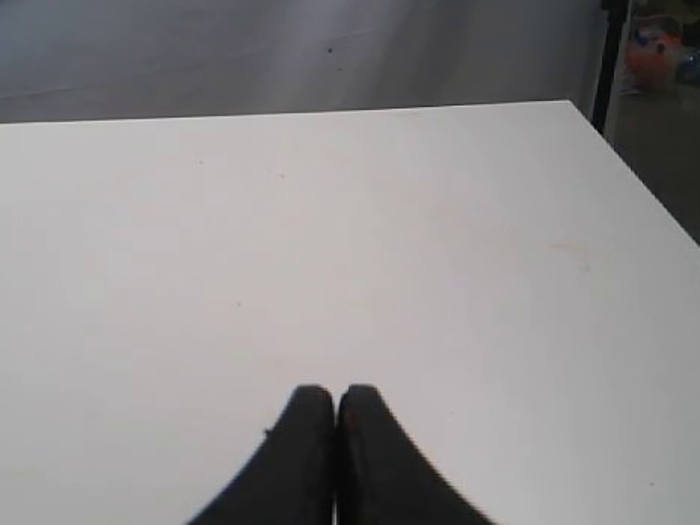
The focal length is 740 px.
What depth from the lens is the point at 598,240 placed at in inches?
20.15

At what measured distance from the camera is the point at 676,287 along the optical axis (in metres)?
0.47

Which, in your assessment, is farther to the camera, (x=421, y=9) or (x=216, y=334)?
(x=421, y=9)

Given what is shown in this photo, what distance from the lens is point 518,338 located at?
1.393 feet

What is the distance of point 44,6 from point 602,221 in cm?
90.9

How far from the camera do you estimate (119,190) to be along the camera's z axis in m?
0.57

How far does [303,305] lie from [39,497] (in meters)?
0.18

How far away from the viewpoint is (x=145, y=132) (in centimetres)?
66.0

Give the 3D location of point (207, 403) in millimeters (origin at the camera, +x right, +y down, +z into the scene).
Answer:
(-73, 72, 379)

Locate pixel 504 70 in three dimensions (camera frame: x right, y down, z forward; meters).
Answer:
(0.253, -0.315, 1.237)

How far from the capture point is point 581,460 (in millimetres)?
351

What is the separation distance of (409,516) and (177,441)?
300mm

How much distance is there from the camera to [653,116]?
2263 mm

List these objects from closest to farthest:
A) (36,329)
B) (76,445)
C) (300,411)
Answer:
(300,411), (76,445), (36,329)

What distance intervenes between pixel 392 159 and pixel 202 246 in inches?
7.54

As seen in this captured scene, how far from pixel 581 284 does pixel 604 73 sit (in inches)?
34.38

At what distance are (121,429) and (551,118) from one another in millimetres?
488

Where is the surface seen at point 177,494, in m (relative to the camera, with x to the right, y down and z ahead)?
(-0.077, 0.104, 0.331)

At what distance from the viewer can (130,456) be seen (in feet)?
1.15

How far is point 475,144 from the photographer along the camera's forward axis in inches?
25.23

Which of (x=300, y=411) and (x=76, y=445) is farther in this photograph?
(x=76, y=445)

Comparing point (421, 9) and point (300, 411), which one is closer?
point (300, 411)

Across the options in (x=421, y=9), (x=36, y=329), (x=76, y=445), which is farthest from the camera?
(x=421, y=9)
